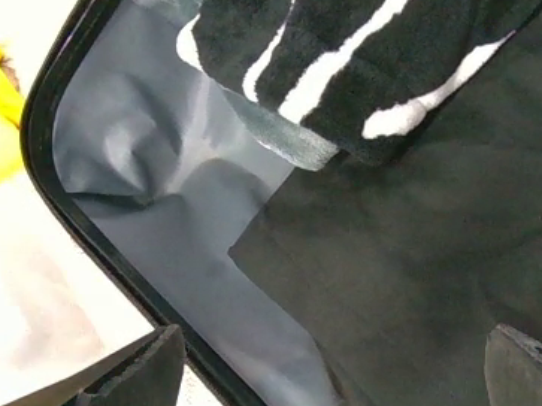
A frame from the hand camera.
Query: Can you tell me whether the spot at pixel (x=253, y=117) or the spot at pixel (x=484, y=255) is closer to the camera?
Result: spot at pixel (x=484, y=255)
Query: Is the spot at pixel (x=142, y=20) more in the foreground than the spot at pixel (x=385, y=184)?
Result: No.
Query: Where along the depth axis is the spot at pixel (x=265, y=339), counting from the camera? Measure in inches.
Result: 12.6
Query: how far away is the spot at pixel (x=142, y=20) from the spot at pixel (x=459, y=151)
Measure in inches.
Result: 9.0
